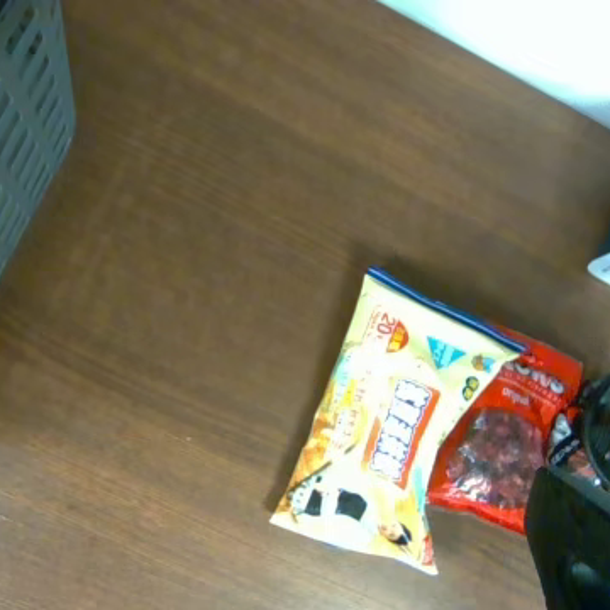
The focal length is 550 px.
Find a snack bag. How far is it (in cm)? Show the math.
Pixel: (422, 356)
Edge pixels: (351, 550), (446, 307)
Size in the image = sqrt((446 - 351)**2 + (550 - 307)**2) = 261 px
Real size ~ 20.5 cm
Depth = focal length * real size / size in the image = 550 * 20.5 / 261 = 43.2 cm
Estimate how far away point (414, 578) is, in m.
0.462
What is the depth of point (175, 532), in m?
0.441
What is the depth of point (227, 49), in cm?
48.5
